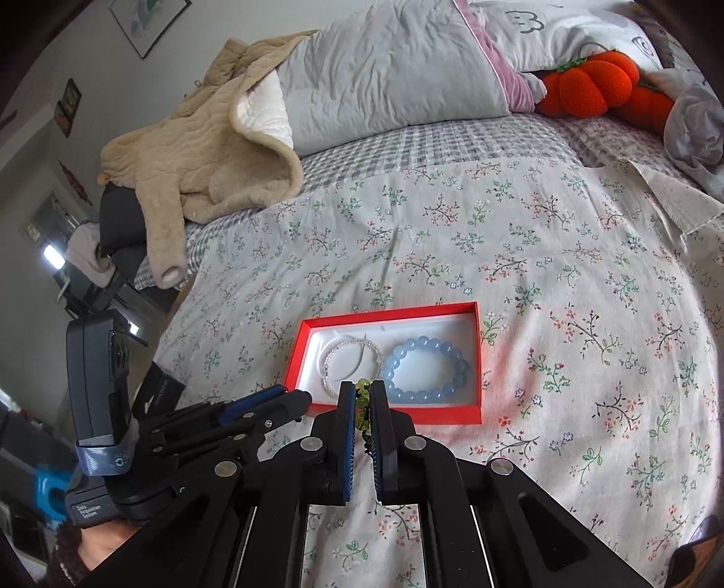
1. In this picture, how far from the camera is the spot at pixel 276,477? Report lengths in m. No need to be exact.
0.06 m
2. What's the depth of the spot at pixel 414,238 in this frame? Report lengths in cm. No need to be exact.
39 cm
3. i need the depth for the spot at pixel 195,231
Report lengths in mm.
846 mm
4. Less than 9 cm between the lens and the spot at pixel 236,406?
no
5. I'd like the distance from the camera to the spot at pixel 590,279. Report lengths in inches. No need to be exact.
9 in
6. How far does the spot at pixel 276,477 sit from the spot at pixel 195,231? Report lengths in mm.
1042 mm
